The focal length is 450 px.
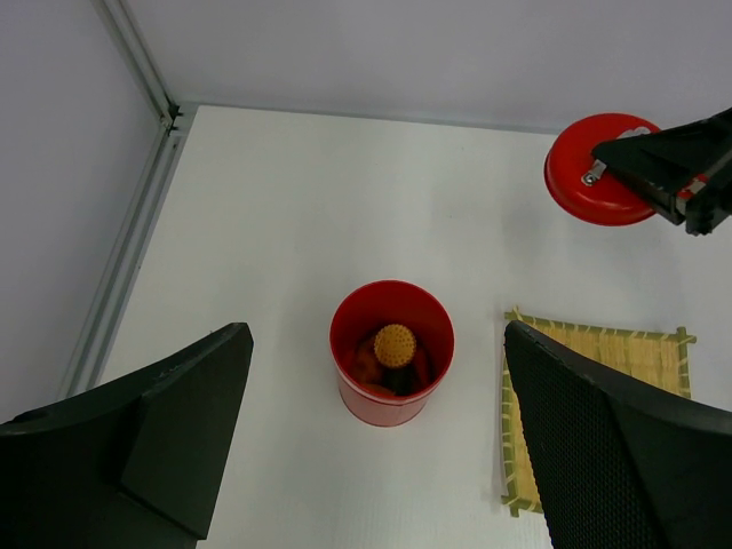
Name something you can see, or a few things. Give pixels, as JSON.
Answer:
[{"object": "lunch box", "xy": [389, 395]}]

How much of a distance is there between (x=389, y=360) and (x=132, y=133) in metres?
0.502

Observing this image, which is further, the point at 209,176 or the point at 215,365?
the point at 209,176

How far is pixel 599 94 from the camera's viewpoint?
0.628 m

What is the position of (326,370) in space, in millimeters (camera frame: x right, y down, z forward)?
(-52, 109, 515)

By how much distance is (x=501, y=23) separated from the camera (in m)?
0.549

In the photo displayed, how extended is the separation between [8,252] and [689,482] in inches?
22.50

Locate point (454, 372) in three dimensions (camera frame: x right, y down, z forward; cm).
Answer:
(9.5, 11.2, 51.5)

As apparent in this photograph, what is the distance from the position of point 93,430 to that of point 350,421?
0.443 meters

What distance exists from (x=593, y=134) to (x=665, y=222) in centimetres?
30.6

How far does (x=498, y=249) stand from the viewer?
58.9 centimetres

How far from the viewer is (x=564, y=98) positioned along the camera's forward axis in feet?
2.105

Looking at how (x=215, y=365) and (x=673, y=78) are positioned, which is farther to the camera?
(x=673, y=78)

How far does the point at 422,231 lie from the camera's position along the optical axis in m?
0.601

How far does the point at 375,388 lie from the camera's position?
18.81 inches

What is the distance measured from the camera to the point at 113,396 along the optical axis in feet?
0.278

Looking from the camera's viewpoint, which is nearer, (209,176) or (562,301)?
(562,301)

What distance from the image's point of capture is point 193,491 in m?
0.105
